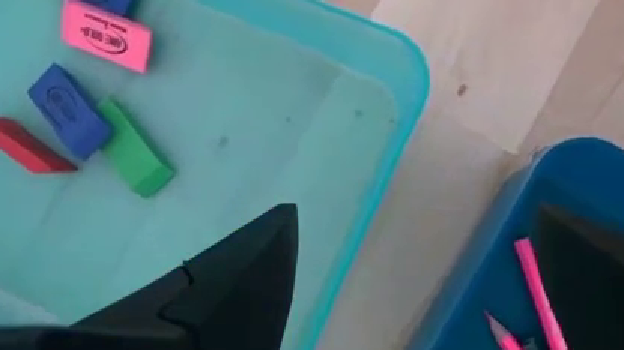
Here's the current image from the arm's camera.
Question: What's the depth of the teal translucent bin near (393, 93) in this frame (inches)? Answer in JSON.
Answer: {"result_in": 9.1}

Question: Is the surface at (286, 214) at a shallower depth than the surface at (358, 36)? Answer in JSON.
Answer: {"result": true}

Question: Distance from the surface at (271, 137) to the surface at (286, 214) (inches)? Answer in JSON.
Answer: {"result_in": 5.6}

Question: Which is closer to where the photo was taken from, the surface at (57, 181) or the surface at (540, 84)? Answer in JSON.
Answer: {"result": "surface at (540, 84)"}

